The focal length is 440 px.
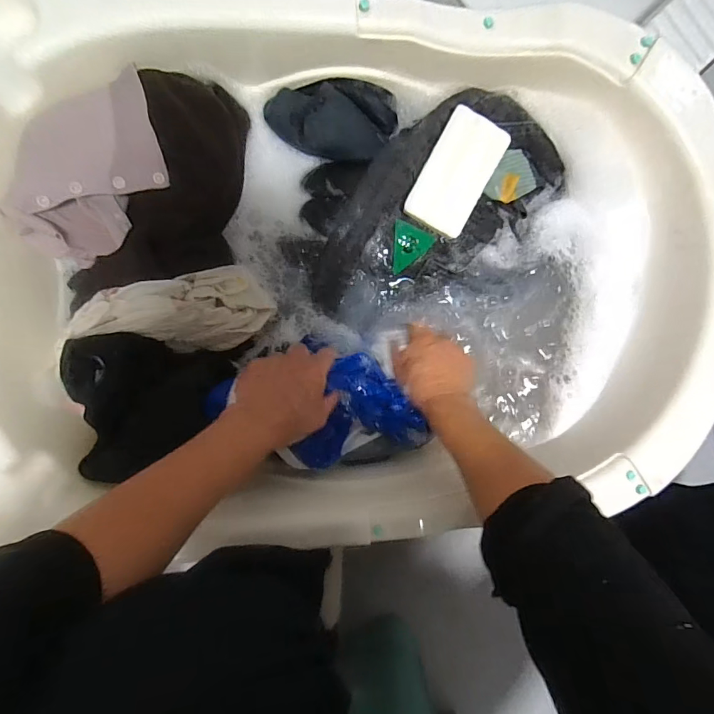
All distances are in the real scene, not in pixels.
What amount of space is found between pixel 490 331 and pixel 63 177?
0.463 metres

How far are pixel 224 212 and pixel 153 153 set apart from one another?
78 mm

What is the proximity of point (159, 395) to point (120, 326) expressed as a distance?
0.249 feet

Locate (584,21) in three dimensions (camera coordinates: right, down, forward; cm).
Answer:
(21.9, -32.4, 42.2)

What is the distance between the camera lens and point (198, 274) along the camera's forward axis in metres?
0.460

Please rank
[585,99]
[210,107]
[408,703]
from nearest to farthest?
[210,107] → [585,99] → [408,703]

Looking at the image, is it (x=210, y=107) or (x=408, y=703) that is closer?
(x=210, y=107)

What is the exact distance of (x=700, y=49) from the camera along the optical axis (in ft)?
2.162

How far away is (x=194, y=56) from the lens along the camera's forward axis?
1.430 feet

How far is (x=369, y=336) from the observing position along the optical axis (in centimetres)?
54.8

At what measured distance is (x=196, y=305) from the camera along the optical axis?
44.4 cm

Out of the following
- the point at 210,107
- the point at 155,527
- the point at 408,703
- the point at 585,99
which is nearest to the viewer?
the point at 155,527

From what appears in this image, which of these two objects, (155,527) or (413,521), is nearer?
(155,527)

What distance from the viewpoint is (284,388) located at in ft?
1.451

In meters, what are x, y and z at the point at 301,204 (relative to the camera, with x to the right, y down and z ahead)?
(-0.061, -0.170, 0.492)

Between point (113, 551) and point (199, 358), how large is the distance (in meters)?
0.207

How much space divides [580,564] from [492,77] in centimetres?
48.5

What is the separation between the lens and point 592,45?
43.1 cm

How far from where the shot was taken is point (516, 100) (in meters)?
0.494

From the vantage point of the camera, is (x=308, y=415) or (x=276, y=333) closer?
(x=308, y=415)

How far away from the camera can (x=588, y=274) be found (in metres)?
0.516

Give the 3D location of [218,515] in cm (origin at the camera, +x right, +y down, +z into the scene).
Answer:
(-12.4, 14.2, 40.3)

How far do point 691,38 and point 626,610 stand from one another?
81.2 cm
